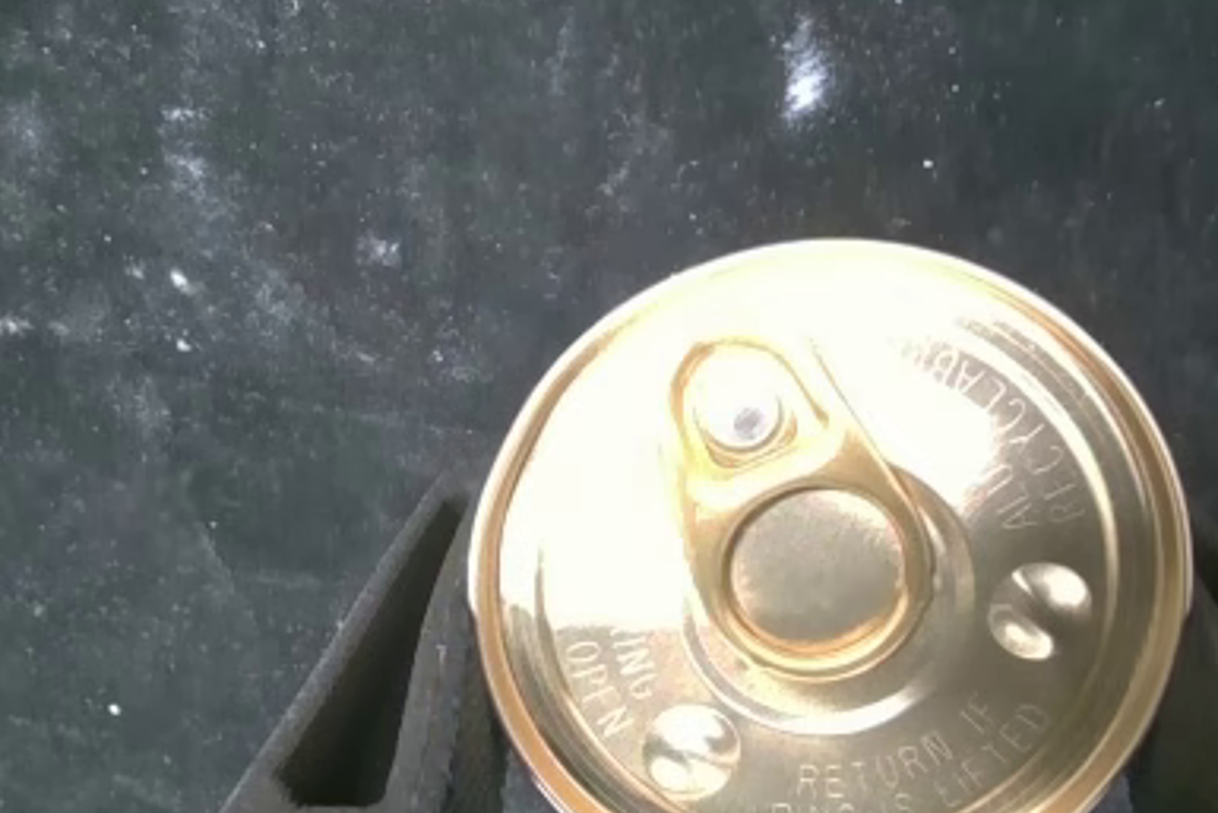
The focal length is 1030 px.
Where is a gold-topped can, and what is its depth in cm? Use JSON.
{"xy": [830, 586], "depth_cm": 9.8}
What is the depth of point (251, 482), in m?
0.127
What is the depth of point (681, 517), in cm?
9.7
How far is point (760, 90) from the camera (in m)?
0.112
